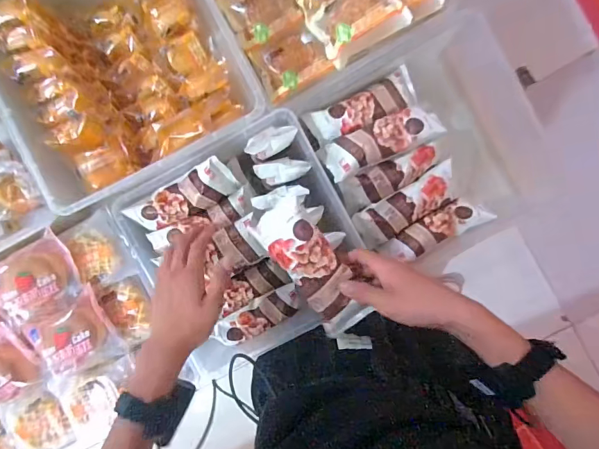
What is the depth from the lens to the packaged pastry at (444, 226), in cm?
56.9
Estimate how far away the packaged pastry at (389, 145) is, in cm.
54.0
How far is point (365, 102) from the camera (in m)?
0.547
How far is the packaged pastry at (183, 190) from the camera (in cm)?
56.5
